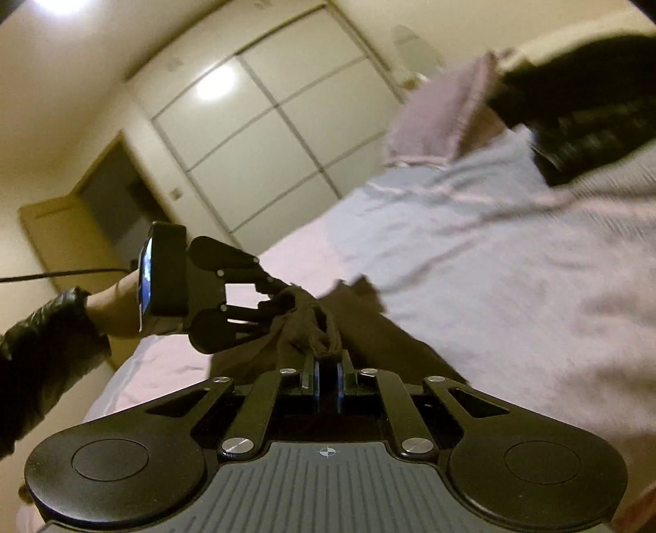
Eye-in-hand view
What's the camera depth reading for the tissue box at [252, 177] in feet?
No tissue box in this image.
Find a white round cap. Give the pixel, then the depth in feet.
White round cap not visible.
